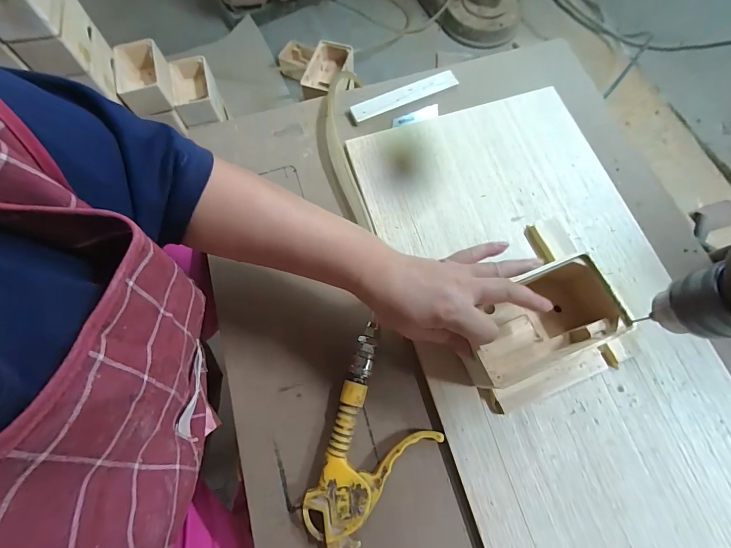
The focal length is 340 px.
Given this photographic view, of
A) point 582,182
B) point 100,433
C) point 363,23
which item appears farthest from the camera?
point 363,23

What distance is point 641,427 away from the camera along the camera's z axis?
0.290m

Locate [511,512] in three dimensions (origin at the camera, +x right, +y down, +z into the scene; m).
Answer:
(0.119, 0.195, 0.274)

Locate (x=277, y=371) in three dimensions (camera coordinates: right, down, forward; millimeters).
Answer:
(-83, 92, 316)

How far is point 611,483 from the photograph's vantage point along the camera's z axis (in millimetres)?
277

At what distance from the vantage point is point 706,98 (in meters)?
0.806

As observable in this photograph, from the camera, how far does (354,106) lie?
404 mm

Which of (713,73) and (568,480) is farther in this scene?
(713,73)

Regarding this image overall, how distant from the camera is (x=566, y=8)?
96.5cm

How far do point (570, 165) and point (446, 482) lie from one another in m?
0.346

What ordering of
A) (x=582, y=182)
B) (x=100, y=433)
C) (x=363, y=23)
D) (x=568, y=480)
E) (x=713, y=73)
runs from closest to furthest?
(x=100, y=433) < (x=568, y=480) < (x=582, y=182) < (x=713, y=73) < (x=363, y=23)

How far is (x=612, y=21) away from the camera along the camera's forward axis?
968 millimetres

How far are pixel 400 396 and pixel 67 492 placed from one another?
234 mm

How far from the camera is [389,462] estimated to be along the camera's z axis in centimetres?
28.1

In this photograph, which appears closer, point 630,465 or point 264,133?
point 630,465

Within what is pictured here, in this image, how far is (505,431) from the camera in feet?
0.957

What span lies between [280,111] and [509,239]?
304 mm

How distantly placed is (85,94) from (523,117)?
15.95 inches

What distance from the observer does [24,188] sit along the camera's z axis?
159mm

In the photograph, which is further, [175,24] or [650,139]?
[175,24]

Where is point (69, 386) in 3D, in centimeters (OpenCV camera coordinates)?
(-11.5, 4.4, 13.1)

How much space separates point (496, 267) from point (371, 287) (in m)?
0.108

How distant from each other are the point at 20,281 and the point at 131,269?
4.1 cm
